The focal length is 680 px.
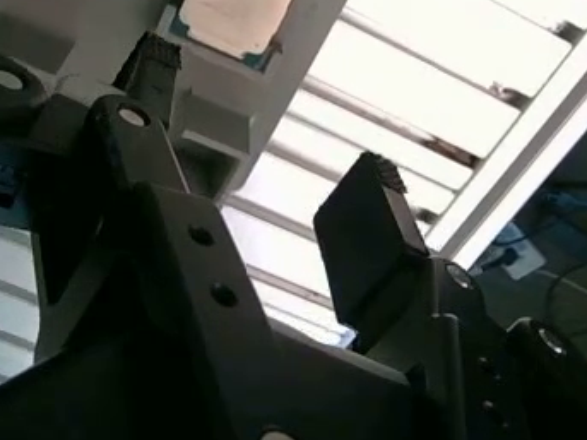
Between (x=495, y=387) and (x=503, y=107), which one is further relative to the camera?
(x=503, y=107)

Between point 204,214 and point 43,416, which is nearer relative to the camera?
point 43,416

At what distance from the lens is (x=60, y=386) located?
70 millimetres

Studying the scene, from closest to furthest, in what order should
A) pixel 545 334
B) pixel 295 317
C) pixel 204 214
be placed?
1. pixel 204 214
2. pixel 545 334
3. pixel 295 317

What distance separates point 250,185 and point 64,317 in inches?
10.52

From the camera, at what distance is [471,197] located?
1.239ft

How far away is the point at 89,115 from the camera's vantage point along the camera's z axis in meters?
0.110

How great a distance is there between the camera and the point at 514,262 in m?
1.401

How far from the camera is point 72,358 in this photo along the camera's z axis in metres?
0.074

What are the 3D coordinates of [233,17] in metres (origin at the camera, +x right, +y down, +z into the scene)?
(-0.026, -0.088, 0.290)

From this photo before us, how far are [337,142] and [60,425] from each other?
11.71 inches

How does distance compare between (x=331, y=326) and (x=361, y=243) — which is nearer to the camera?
(x=361, y=243)

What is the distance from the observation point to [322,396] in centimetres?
8.6

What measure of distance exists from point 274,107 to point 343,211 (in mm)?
187

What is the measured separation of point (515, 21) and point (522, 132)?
60 mm

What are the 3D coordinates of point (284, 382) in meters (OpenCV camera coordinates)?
(-0.001, 0.017, 0.075)

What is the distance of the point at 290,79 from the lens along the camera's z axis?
0.324m

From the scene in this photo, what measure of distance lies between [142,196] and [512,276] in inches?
55.94

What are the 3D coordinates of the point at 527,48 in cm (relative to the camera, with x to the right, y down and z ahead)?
(11.2, -8.2, 33.2)

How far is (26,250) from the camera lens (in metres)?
0.381

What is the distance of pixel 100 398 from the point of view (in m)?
0.071

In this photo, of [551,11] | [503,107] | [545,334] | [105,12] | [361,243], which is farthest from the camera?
[503,107]

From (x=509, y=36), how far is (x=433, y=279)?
0.787 feet
